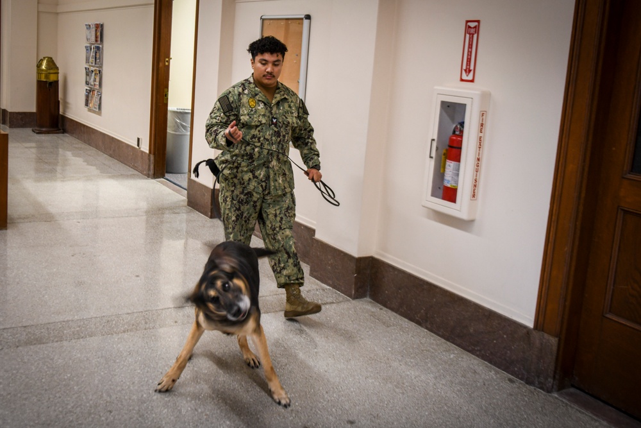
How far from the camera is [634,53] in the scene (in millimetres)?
3176

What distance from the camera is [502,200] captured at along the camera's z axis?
3.71m

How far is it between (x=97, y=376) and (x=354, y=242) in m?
1.97

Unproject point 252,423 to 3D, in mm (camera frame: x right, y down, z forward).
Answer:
(-307, 943, 3014)

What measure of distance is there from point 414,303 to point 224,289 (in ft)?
6.23

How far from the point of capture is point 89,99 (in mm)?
11023

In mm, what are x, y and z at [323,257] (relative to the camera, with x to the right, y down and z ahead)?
(21, 323, 4965)

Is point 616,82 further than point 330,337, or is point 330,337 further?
point 330,337

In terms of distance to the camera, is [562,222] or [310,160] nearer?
[562,222]

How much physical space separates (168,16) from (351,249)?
486 cm

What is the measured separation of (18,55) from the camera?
1215 centimetres

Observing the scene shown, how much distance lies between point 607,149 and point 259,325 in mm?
1911

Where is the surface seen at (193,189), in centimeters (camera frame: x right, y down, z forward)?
(-135, -26, 709)

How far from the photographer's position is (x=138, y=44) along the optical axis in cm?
902

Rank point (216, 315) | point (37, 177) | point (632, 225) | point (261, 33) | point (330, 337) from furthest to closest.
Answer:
1. point (37, 177)
2. point (261, 33)
3. point (330, 337)
4. point (632, 225)
5. point (216, 315)

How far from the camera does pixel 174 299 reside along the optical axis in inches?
124

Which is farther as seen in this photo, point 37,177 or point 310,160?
point 37,177

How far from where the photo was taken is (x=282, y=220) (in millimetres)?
4078

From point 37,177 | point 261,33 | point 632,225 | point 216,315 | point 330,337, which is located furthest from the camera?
point 37,177

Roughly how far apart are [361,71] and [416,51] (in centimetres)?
42

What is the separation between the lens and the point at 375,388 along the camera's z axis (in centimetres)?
344

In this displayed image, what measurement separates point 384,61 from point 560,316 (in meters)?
2.02

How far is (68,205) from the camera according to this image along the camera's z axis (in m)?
6.78
